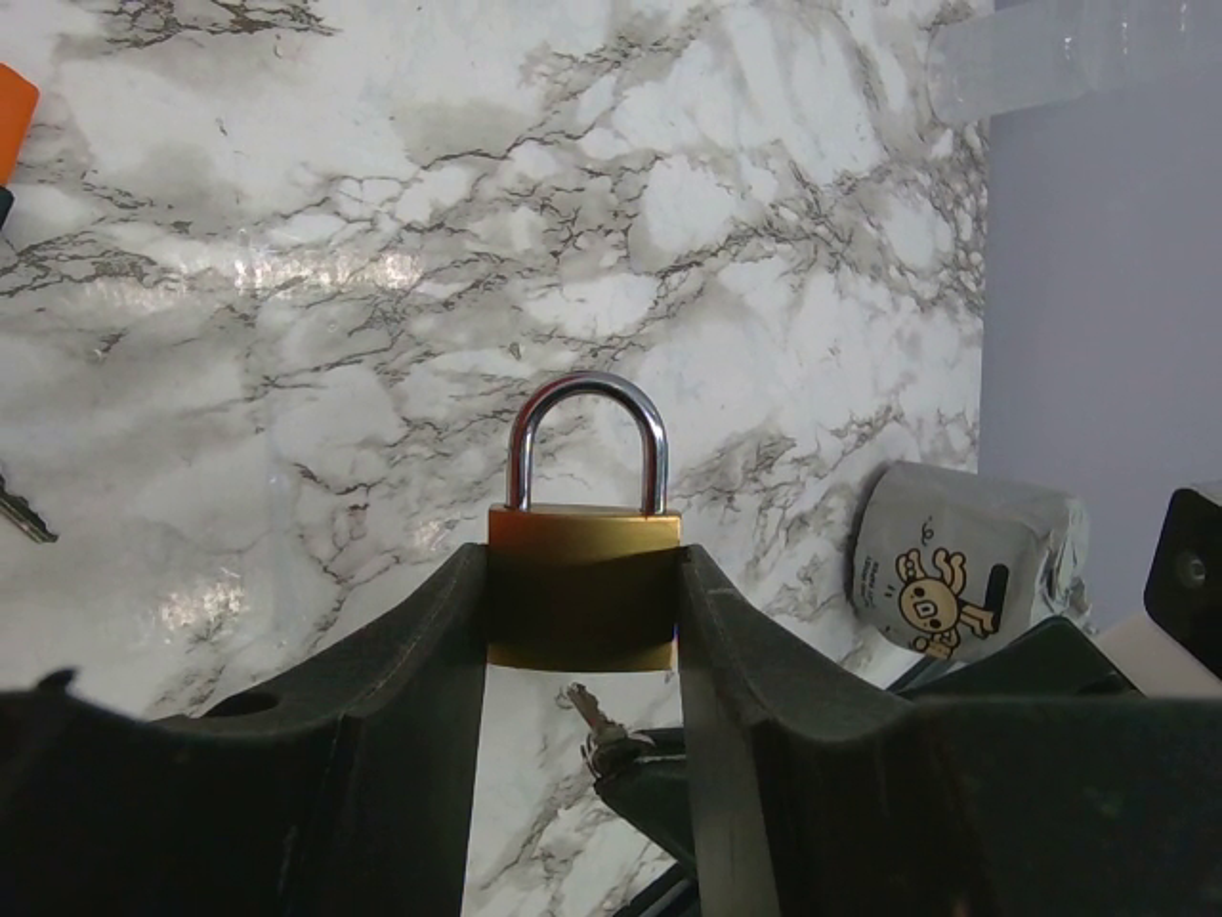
<question>In this photo, which way should my eyes move to go from the key seen at 14,507 to the brass padlock, right or left?</question>
<answer>right</answer>
<question>If the picture were rotated 90 degrees to the right, would the key seen at 14,507 sit below or above the brass padlock?</question>
<answer>above</answer>
